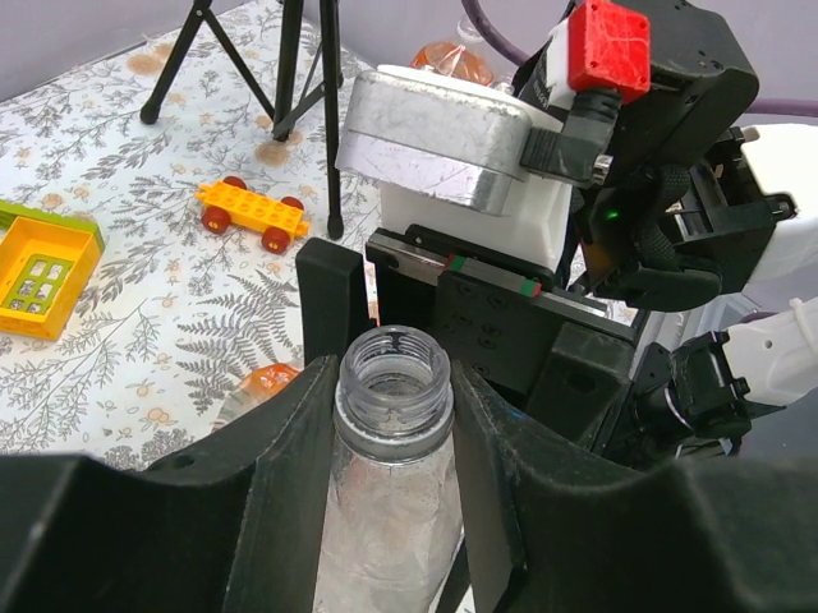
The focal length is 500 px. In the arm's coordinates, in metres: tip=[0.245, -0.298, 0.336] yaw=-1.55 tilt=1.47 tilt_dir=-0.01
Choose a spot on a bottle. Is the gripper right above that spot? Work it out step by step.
Bottle: pixel (393, 524)
Spot straight below the gripper: (394, 371)
Offset right in the picture ≈ 0.004 m
Offset up in the picture ≈ -0.040 m
Picture right, in the arm's axes = (cos(yaw), sin(yaw)) = (cos(-1.55), sin(-1.55)) = (0.021, -1.000)
Picture up, in the arm's axes = (-sin(yaw), cos(yaw)) = (1.000, 0.021)
Move = offset right × picture right + offset up × picture up = 0.004 × (0.021, -1.000) + (-0.040) × (1.000, 0.021) = (-0.040, -0.005) m
Target = tip + move = (0.245, -0.298) + (-0.040, -0.005) = (0.205, -0.303) m
Length of the move = √((-0.040)² + (-0.005)²) = 0.040 m
Lined up (within 0.02 m)? 0.040 ≥ 0.02, so no
